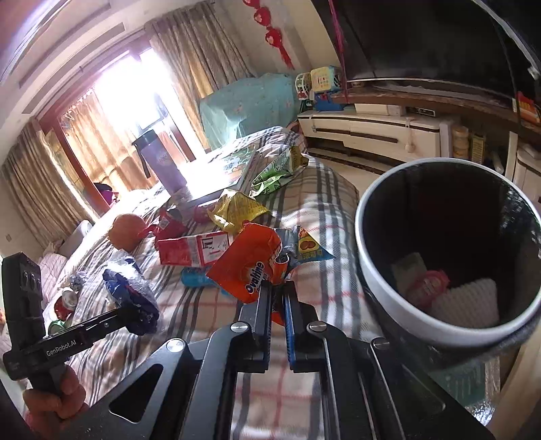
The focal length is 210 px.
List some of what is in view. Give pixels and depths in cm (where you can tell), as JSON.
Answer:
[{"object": "green bag", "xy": [277, 173]}, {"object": "white-rimmed black trash bin", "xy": [382, 281], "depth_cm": 11.6}, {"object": "TV cabinet", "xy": [372, 129], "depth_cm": 97.7}, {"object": "orange Ovaltine packet", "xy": [250, 262], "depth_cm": 12.6}, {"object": "pink pouch", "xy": [428, 284], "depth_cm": 19.6}, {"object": "yellow bag", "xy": [237, 212], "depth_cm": 23.9}]

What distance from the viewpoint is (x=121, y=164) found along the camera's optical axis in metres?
2.869

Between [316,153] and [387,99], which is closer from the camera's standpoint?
[387,99]

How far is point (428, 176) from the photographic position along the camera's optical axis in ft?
0.616

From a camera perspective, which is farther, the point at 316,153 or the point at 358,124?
the point at 316,153

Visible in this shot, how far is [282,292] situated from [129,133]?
4.096m

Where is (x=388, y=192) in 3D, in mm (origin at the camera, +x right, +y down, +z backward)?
(121, -43, -195)

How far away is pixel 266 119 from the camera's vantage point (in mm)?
1513

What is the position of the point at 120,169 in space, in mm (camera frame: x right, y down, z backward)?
(-2802, -1147, -2900)

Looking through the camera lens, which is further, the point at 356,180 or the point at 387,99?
the point at 356,180

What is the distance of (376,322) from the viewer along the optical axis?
0.405 ft

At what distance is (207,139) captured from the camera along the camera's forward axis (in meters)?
2.190

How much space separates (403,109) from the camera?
792 millimetres

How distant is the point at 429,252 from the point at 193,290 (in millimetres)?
304

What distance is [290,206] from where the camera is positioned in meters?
0.256

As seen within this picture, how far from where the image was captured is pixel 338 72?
3.608ft

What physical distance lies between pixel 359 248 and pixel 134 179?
4.116 m

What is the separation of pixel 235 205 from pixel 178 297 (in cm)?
12.9
